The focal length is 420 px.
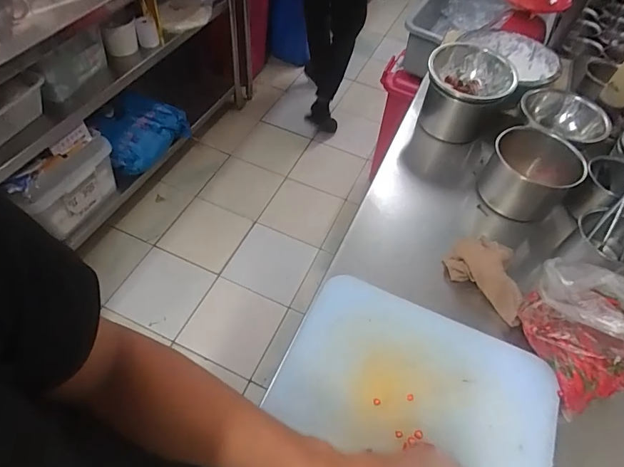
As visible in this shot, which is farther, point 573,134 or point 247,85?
point 247,85

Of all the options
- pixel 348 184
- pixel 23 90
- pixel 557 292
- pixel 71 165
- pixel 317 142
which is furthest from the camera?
pixel 317 142

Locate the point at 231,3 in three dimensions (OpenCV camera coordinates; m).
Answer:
(-0.320, -0.909, 1.630)

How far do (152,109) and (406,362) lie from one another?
1.600 meters

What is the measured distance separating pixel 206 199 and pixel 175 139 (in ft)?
1.091

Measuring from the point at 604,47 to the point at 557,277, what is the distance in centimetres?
105.5

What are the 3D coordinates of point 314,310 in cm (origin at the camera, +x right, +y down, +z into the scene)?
(0.2, 11.1, 59.7)

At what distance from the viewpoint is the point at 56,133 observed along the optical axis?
1.332 meters

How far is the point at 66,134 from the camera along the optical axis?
1362 millimetres

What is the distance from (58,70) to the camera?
48.68 inches

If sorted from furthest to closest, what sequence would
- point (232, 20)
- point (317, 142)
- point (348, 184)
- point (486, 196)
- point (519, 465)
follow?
point (317, 142), point (348, 184), point (232, 20), point (486, 196), point (519, 465)

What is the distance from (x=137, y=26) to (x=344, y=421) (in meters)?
1.526

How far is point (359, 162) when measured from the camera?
206.1cm

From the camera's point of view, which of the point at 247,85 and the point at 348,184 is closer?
the point at 348,184

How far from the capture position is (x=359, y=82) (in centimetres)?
245.3

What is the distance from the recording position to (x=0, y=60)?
103.7 cm

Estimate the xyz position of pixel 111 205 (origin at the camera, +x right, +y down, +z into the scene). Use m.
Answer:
(-0.797, -0.111, 1.618)

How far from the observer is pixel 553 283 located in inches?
23.48

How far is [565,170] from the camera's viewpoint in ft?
2.580

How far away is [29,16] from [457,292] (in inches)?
66.83

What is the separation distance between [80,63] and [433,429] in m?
1.461

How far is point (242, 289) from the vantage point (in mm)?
1651

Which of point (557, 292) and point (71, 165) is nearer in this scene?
point (557, 292)
